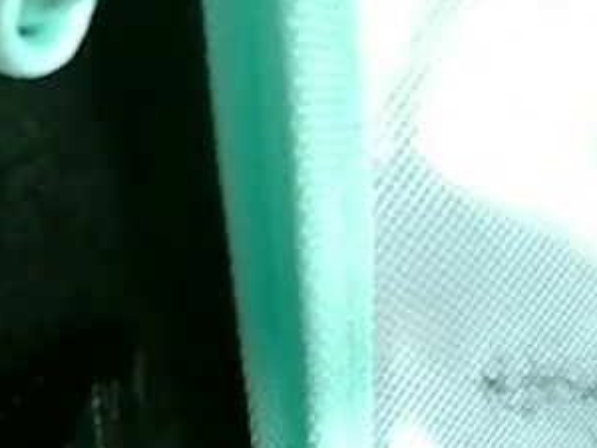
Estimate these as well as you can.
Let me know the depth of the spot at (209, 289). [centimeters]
I'd estimate 14.4 centimeters.

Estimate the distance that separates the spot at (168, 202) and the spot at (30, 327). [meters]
Approximately 0.028 meters.

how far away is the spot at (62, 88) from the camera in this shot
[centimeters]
Looks like 11.4 centimeters.

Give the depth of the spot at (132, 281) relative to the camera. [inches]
It's about 5.2 inches away.

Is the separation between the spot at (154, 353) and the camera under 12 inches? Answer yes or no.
yes

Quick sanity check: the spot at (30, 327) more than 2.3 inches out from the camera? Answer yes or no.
yes

